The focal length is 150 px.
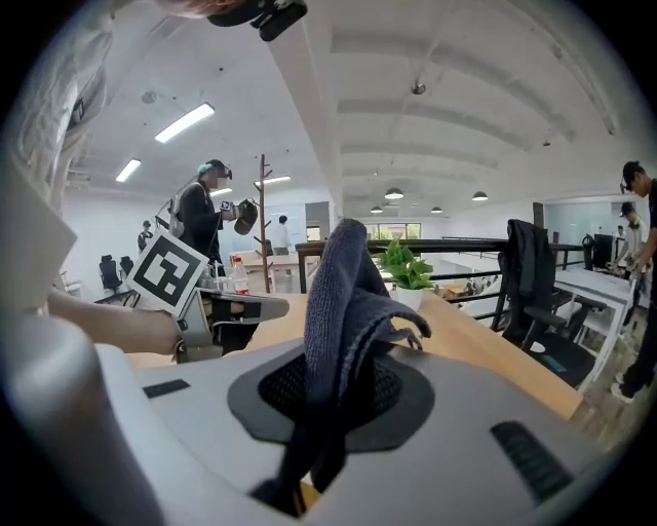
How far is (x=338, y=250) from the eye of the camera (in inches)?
3.47

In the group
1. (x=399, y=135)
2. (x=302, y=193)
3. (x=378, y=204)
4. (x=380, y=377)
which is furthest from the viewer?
(x=378, y=204)

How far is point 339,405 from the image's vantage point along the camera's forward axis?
0.071 metres

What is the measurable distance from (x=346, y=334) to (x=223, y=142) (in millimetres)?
4592

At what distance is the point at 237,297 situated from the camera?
15.4cm

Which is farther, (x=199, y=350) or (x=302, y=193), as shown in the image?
(x=302, y=193)

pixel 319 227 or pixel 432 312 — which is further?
pixel 319 227

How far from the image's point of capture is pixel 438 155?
321.2cm

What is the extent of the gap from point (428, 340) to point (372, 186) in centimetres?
582.3

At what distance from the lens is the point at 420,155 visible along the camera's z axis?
337.7cm

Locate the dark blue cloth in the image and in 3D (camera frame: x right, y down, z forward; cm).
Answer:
(344,299), at (0.7, 2.0, 8.3)

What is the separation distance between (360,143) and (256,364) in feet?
14.084

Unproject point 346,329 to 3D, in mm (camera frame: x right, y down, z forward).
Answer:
(8, 38, 86)

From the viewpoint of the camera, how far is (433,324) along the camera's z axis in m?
0.438

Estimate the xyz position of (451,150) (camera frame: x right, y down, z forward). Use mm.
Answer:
(3072, -2899, 2905)

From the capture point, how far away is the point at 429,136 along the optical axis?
103.16 inches

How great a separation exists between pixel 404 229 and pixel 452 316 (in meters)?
6.443

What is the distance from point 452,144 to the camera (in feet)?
8.790
